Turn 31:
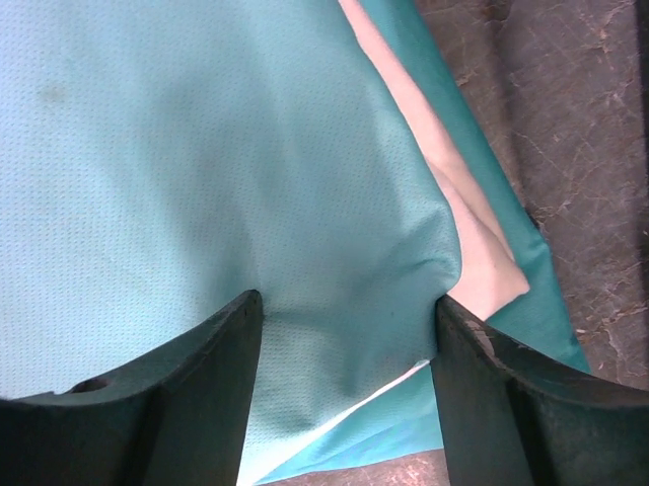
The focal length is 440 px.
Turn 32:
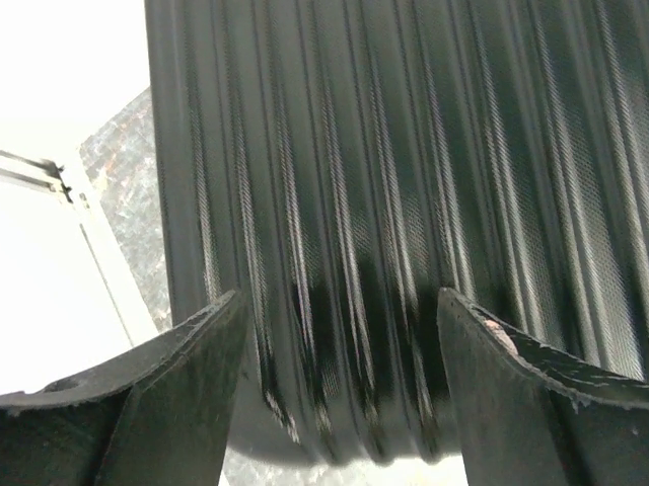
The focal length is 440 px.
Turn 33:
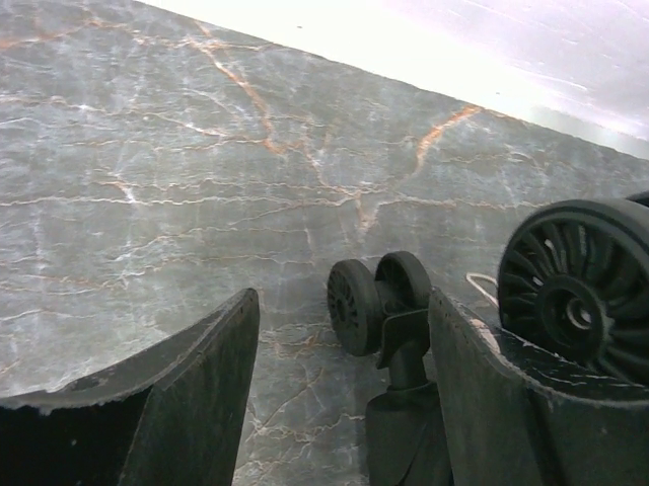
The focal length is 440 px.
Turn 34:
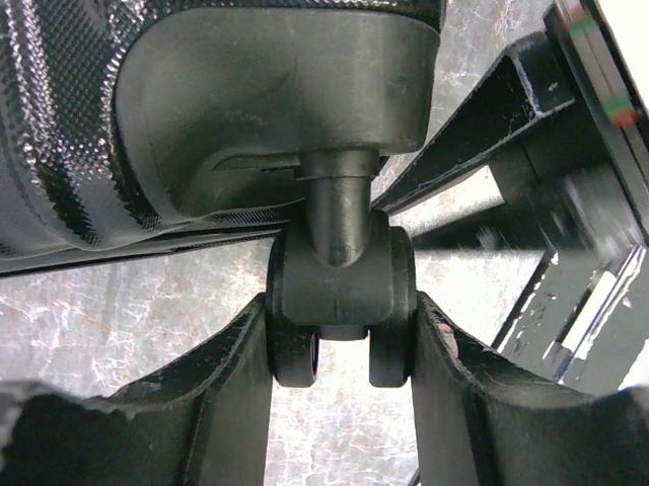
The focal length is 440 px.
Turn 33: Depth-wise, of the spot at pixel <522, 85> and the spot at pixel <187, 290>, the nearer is the spot at pixel <187, 290>.
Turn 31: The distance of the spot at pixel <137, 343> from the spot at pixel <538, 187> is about 17 cm.
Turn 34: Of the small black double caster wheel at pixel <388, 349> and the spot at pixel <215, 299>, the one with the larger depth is the spot at pixel <215, 299>.
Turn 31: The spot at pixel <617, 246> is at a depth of 18 cm.
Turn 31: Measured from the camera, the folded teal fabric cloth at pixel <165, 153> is 14 cm away.
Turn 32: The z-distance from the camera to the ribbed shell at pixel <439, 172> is 18 cm.
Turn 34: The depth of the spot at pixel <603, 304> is 34 cm.
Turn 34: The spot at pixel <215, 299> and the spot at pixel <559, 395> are 28 cm apart.
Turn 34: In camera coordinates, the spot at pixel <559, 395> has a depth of 6 cm.
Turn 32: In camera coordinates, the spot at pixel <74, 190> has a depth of 52 cm.
